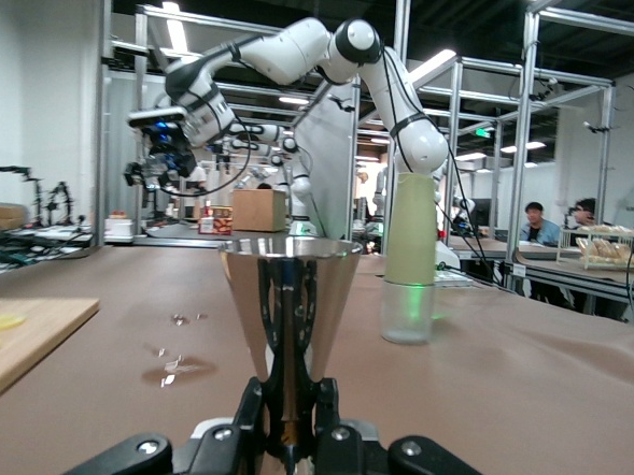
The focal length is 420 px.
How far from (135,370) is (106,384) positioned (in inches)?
1.58

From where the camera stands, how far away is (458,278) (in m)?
1.079

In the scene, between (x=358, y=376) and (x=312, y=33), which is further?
(x=312, y=33)

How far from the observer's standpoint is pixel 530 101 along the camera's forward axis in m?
1.799

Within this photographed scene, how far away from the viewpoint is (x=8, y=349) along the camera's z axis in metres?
0.423

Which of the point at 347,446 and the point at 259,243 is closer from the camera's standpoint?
the point at 347,446

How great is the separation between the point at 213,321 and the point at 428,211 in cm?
35.6

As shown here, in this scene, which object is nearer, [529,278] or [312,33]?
[312,33]

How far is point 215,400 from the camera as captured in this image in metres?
0.372

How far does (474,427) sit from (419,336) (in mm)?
226

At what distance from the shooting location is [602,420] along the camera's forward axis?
367mm

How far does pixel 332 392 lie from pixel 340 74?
97.3cm

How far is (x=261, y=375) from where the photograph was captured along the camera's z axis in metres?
0.123

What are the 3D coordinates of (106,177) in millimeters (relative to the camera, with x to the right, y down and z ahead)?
(-816, -231, 1611)

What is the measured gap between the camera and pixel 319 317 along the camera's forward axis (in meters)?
0.114

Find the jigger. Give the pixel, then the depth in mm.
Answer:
[290, 294], 109 mm

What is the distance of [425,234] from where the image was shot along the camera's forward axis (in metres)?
0.566

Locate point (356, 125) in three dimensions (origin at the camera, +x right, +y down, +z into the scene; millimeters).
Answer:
(231, -653, 2434)
